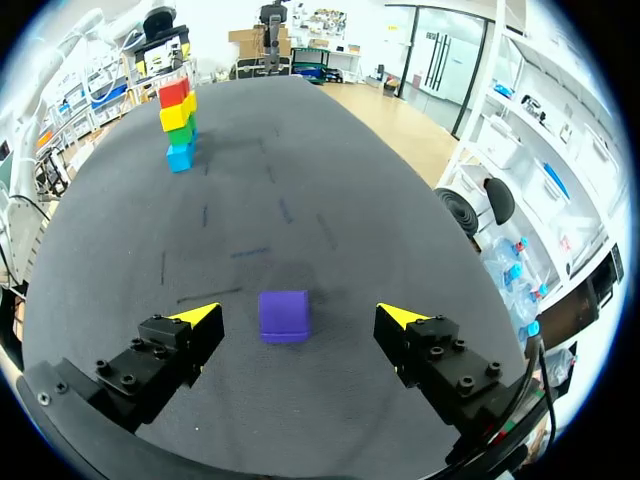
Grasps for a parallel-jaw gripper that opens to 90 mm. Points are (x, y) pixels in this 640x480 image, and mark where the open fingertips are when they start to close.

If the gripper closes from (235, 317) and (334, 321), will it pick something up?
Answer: Yes

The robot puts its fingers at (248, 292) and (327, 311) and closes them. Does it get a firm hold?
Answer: Yes

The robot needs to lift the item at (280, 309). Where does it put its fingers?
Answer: [[248, 321], [321, 321]]

